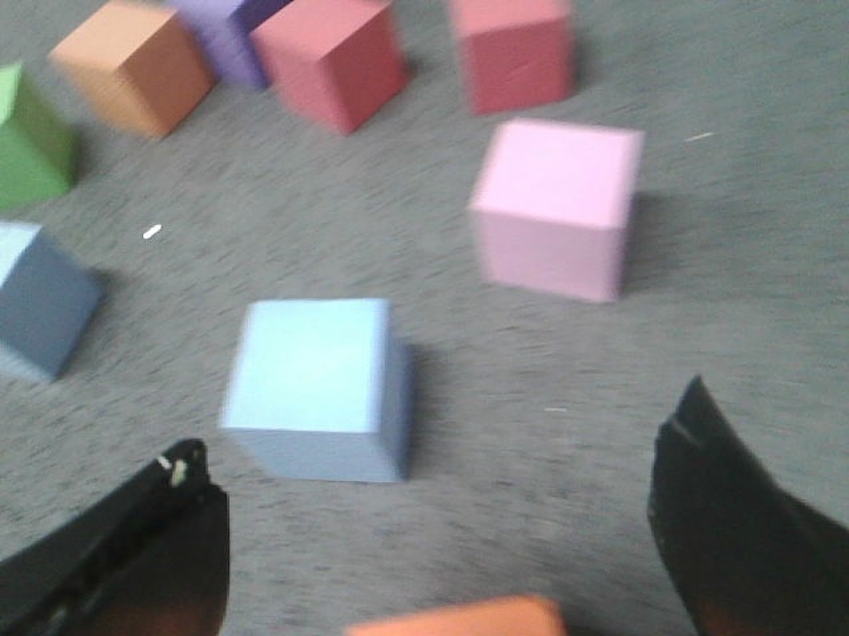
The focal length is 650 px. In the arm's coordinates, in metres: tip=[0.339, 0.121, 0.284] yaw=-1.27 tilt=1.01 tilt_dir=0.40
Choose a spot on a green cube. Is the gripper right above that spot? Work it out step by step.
Green cube: pixel (28, 146)
Going straight down, the gripper lands at: (495, 615)
Error right in the picture: about -0.263 m
Error up in the picture: about 0.274 m
Picture right, in the arm's axes = (cos(yaw), sin(yaw)) = (cos(-1.27), sin(-1.27)) = (0.296, -0.955)
Picture up, in the arm's axes = (-sin(yaw), cos(yaw)) = (0.955, 0.296)
Move = error right * picture right + error up * picture up = -0.263 * (0.296, -0.955) + 0.274 * (0.955, 0.296) = (0.184, 0.332) m
New position = tip + move = (0.339, 0.121) + (0.184, 0.332) = (0.523, 0.453) m
Length of the move = sqrt(0.184^2 + 0.332^2) = 0.380 m
Lined up (within 0.02 m)? 0.380 >= 0.02, so no
